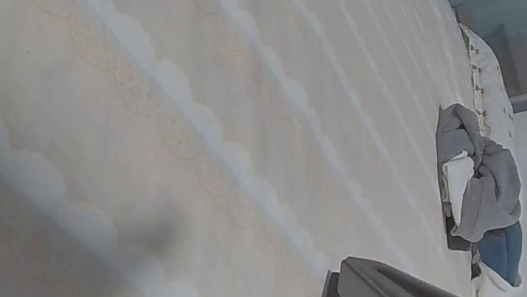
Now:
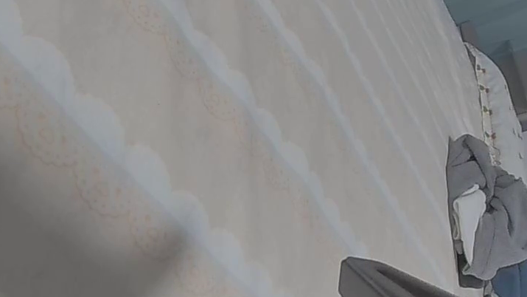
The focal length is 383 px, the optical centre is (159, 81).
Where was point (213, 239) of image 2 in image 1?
[226, 149]
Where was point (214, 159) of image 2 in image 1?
[226, 82]
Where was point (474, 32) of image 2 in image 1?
[468, 14]
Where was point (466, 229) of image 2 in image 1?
[455, 192]
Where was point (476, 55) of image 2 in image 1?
[470, 36]
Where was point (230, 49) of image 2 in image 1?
out of view
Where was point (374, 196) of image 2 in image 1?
[367, 142]
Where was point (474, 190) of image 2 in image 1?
[462, 156]
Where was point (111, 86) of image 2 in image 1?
[143, 9]
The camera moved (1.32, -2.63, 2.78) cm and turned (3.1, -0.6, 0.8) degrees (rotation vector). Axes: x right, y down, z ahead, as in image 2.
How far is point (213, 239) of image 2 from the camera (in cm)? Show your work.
Same point in image 1: (226, 149)
Lens distortion: too large to triangulate
Depth by eye: about 16.6 cm
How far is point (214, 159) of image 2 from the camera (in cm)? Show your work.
Same point in image 1: (226, 82)
Lens distortion: small
Without the rotation = (226, 82) rotated by (-3.1, 0.6, -0.8) degrees = (230, 102)
Shift in y = 102 - 159 = -57 px
Pixels from centre = 102 - 81 = 21 px
Depth = (focal length * move down - pixels from centre * move ahead) / shift = (383 * (-2.63) - 21 * 2.78) / (-57) = (-1007.29 - 58.38) / (-57) = -1065.67 / (-57) = 18.7 cm
